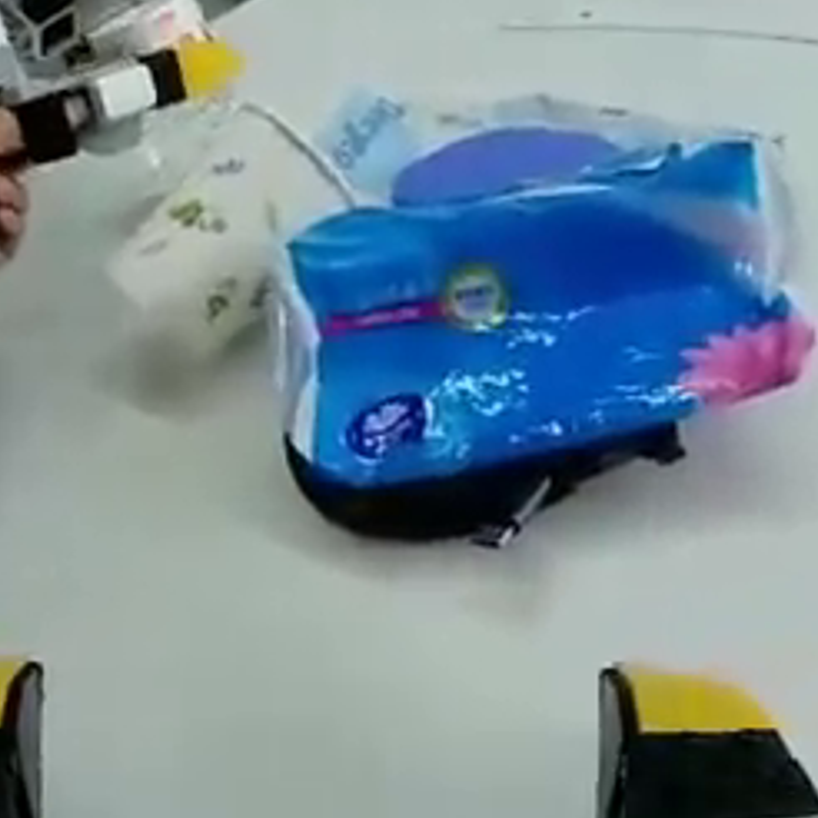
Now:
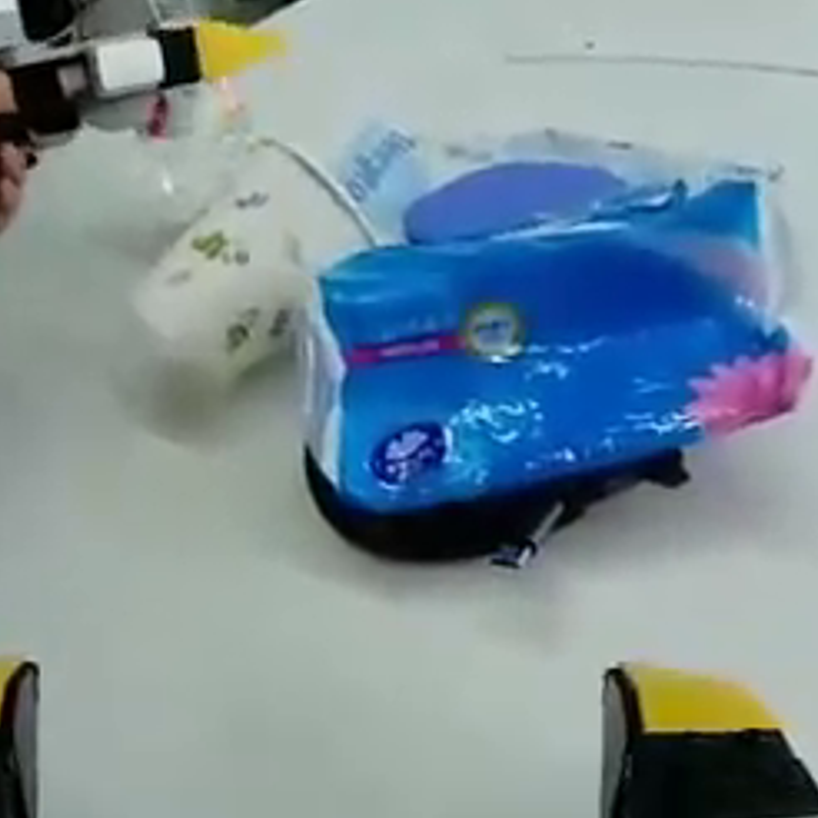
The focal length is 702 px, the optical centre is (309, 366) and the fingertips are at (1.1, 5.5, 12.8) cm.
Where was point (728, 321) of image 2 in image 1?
[726, 289]
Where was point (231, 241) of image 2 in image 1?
[207, 208]
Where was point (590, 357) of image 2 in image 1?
[578, 325]
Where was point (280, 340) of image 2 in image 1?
[260, 310]
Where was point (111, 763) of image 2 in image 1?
[105, 749]
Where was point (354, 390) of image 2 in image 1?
[329, 361]
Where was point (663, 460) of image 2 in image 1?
[656, 434]
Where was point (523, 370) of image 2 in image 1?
[507, 339]
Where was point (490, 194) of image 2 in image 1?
[478, 159]
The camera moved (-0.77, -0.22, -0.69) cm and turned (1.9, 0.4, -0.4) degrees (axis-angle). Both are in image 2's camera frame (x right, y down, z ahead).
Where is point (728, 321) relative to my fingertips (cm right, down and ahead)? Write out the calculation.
Same point in image 1: (726, 289)
Lens distortion: too large to triangulate
Estimated depth ≈ 16.7 cm
Right of the camera ≈ 11.4 cm
Down from the camera ≈ -1.2 cm
From the fingertips = (right, down, depth) - fingertips = (11.4, -1.2, 16.7) - (1.1, 5.5, 12.8) = (10.3, -6.7, 3.9) cm
Would closing now pinch that exact spot? no
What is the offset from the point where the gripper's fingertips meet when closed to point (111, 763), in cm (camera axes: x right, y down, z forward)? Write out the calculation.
Same point in image 1: (105, 749)
Lens distortion: too large to triangulate
Estimated depth ≈ 16.7 cm
Right of the camera ≈ -5.5 cm
Down from the camera ≈ 11.1 cm
From the fingertips = (right, down, depth) - fingertips = (-5.5, 11.1, 16.7) - (1.1, 5.5, 12.8) = (-6.6, 5.6, 3.9) cm
Would closing now pinch that exact spot? no
